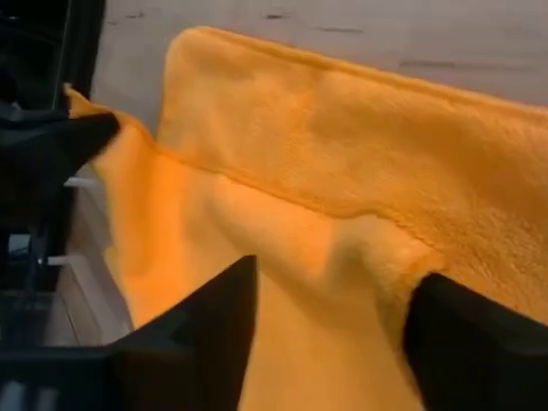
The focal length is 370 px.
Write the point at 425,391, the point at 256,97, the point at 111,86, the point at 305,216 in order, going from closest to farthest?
the point at 425,391 → the point at 305,216 → the point at 256,97 → the point at 111,86

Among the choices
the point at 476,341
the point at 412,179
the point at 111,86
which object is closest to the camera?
the point at 476,341

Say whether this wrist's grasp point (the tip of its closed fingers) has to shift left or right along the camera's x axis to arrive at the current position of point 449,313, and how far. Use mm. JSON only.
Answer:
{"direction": "right", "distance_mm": 18}

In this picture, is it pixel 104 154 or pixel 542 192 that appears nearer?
pixel 542 192

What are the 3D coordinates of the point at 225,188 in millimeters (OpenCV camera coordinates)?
(-25, -9, 197)

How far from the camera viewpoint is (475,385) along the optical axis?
6.3 centimetres

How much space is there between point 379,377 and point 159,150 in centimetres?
19.8

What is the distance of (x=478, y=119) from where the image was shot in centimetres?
10.9

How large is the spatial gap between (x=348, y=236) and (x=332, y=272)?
1.5 centimetres

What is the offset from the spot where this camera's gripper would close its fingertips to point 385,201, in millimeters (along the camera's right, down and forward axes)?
(25, -20, 24)

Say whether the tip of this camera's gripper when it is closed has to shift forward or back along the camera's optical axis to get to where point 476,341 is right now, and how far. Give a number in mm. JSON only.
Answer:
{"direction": "back", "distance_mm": 47}

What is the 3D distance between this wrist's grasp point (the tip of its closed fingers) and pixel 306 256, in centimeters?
4.0

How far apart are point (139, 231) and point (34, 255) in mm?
333

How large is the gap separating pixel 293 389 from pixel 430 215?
0.095 m

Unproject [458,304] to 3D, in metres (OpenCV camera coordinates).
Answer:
(0.037, 0.020, 0.071)

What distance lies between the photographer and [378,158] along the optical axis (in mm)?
137

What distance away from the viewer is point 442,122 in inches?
4.60

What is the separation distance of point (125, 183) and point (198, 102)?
0.067 metres

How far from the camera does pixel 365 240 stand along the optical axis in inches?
5.06

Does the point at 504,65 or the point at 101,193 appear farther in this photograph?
the point at 101,193

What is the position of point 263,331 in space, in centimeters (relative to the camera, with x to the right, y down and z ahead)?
(-0.5, 5.9, 17.3)

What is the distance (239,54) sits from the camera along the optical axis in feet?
0.656

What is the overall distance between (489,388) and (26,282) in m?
0.563

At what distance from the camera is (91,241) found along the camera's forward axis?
1.297 ft

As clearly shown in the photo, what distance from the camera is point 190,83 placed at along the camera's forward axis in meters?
0.235

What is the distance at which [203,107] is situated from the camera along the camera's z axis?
0.225 metres

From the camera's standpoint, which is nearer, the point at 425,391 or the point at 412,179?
the point at 425,391
